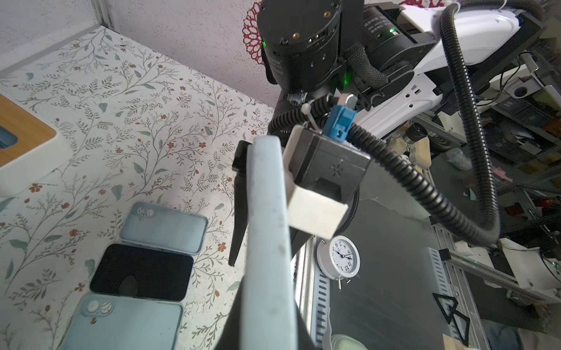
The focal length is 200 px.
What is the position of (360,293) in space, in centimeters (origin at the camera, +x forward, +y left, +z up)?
(45.2, -22.3, -25.9)

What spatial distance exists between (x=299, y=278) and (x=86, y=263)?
38.8cm

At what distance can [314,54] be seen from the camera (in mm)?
138

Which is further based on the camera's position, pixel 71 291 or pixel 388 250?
pixel 388 250

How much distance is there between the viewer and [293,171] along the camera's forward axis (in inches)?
3.91

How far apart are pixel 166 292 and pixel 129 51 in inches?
25.87

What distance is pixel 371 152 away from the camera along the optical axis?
0.325ft

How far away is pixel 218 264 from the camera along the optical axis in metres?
0.388

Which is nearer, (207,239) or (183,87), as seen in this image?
(207,239)

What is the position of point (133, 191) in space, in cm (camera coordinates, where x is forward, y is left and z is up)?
(40.6, 26.7, -3.4)

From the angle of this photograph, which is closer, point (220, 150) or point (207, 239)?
point (207, 239)

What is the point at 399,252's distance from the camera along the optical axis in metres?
0.550

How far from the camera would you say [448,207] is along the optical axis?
89 mm

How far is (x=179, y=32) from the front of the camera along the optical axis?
0.653 m

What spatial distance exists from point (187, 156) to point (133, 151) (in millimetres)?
114

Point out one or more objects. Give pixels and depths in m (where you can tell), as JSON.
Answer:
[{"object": "bare black handset", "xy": [141, 273], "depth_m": 0.338}, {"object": "pale blue phone case", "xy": [266, 242]}]

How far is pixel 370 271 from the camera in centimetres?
48.9

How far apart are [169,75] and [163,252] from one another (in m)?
0.498
